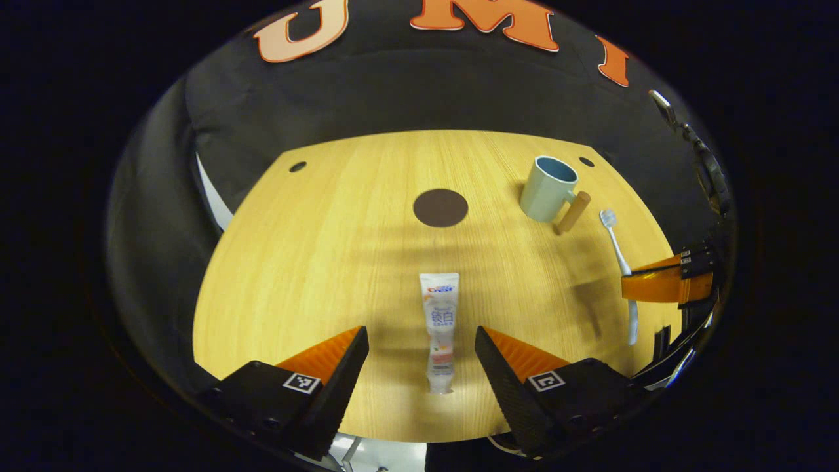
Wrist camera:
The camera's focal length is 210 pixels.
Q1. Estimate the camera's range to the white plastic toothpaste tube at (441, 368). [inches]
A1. That's 6.9 in.

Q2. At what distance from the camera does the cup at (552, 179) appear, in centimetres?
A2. It's 22.4 cm away.

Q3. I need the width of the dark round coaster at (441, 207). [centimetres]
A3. My estimate is 8.5 cm.

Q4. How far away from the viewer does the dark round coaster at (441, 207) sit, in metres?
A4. Roughly 0.319 m from the viewpoint.

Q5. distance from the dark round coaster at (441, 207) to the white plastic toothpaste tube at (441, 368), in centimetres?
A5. Just about 25.0 cm.

